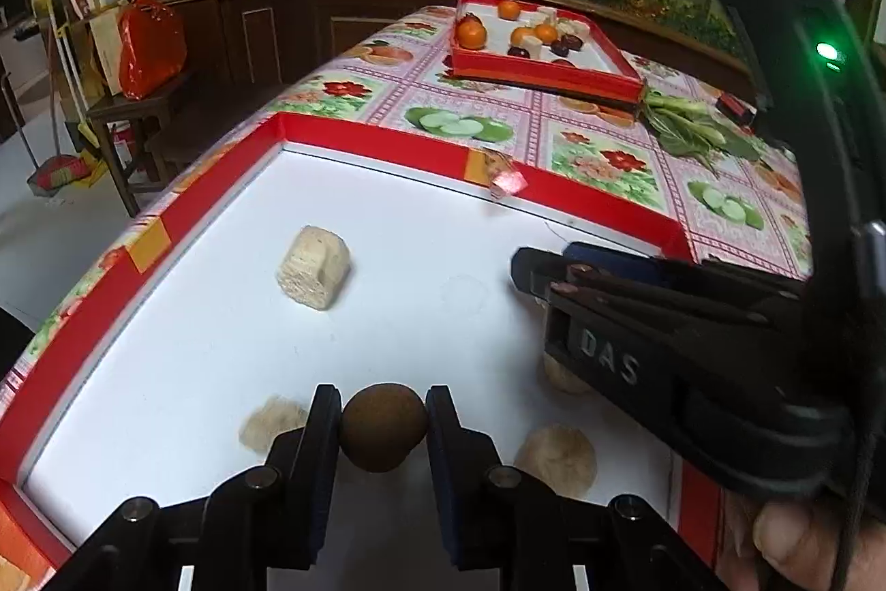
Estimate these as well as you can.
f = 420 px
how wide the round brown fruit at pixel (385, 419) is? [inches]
1.0
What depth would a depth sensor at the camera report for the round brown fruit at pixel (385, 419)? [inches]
4.2
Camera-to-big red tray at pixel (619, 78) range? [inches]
12.9
